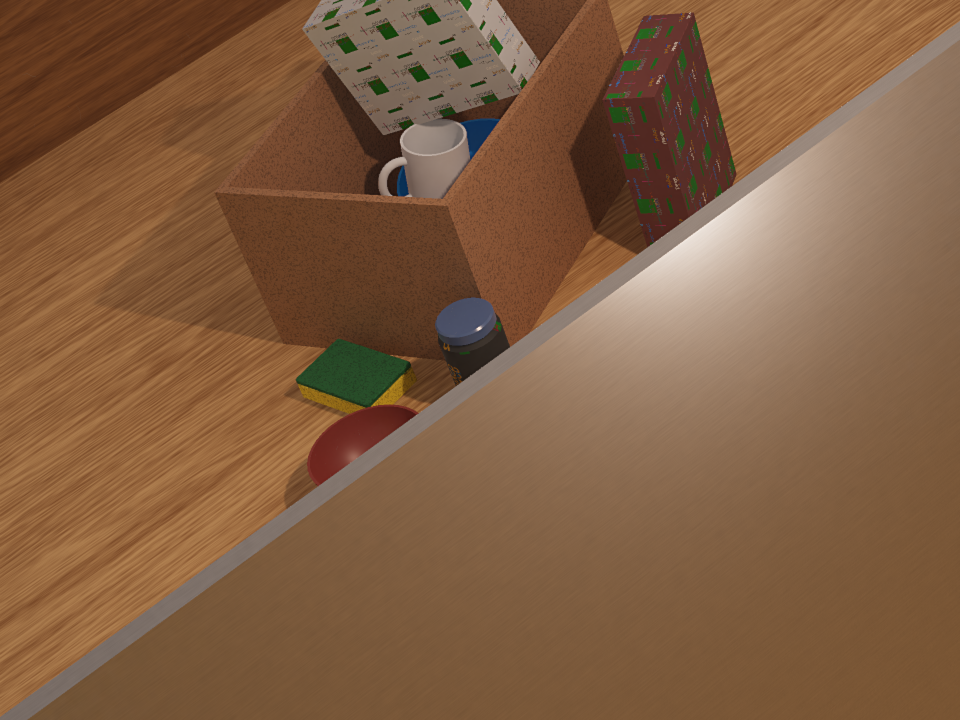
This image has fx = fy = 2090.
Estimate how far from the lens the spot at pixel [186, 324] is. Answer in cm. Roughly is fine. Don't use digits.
Two hundred forty-nine centimetres
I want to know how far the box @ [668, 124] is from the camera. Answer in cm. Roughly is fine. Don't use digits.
Two hundred twenty centimetres
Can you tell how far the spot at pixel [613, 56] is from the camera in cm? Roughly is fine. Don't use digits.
Two hundred forty centimetres
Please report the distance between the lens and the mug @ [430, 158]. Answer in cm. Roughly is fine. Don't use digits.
Two hundred thirty-four centimetres
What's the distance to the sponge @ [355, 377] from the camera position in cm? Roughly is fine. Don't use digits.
Two hundred twenty-seven centimetres
